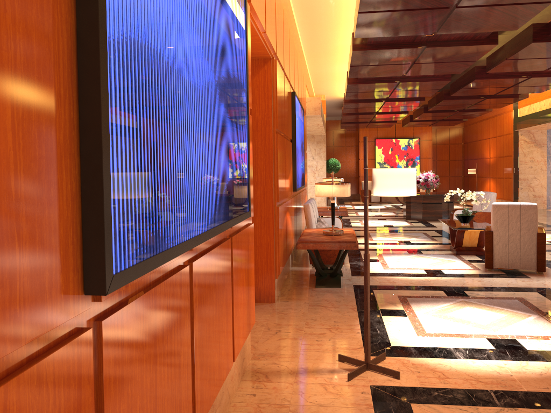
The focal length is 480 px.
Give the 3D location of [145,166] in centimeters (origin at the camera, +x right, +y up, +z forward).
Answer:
(-38, 6, 139)

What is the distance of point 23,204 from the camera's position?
93cm

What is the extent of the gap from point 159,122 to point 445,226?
1137 cm

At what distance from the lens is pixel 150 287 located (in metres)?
1.60

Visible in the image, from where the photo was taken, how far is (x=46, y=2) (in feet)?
3.31

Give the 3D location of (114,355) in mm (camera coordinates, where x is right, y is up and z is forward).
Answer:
(-440, -459, 1301)

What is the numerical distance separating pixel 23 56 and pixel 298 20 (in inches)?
327

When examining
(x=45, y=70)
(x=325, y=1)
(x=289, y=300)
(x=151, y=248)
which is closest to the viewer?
(x=45, y=70)

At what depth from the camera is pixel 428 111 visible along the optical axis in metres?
15.7

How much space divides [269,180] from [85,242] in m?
4.02

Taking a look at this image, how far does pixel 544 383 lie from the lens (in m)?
3.14

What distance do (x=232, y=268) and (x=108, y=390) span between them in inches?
62.0

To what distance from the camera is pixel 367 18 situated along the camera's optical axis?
5.81 metres

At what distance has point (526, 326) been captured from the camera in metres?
4.29

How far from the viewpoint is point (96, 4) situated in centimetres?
112

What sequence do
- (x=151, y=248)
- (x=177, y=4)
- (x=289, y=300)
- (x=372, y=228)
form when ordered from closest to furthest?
(x=151, y=248)
(x=177, y=4)
(x=289, y=300)
(x=372, y=228)

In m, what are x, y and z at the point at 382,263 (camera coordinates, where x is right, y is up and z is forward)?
(1.63, -1.16, 7.26)

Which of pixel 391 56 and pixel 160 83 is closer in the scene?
pixel 160 83

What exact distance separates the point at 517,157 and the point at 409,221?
20.3 feet

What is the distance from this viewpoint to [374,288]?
574 centimetres

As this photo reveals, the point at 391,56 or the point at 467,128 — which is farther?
the point at 467,128

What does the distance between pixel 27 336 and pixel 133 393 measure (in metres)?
0.59

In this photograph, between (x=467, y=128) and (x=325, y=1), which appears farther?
(x=467, y=128)
